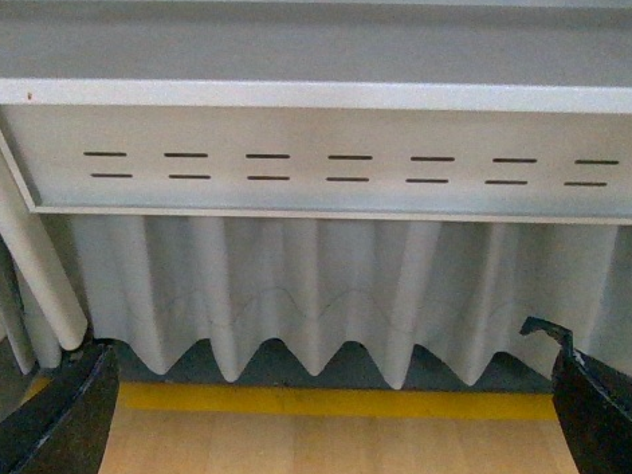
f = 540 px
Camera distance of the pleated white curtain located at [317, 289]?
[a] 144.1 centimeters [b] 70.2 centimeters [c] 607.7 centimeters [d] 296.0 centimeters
b
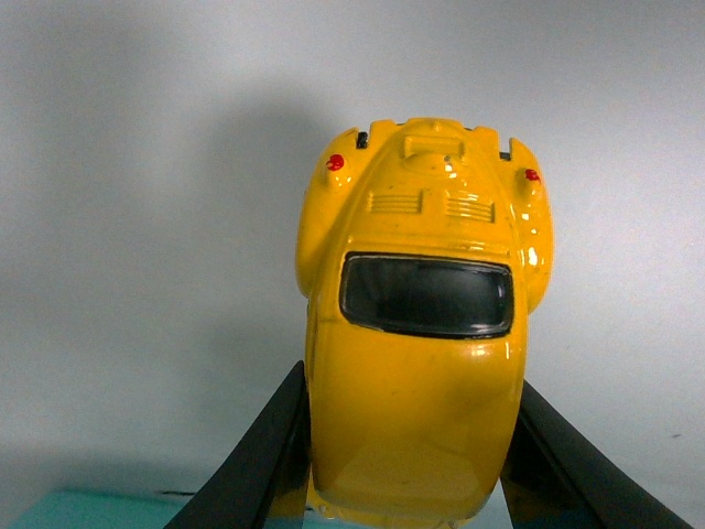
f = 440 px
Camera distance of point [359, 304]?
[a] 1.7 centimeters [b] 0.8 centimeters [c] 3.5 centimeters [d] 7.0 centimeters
d
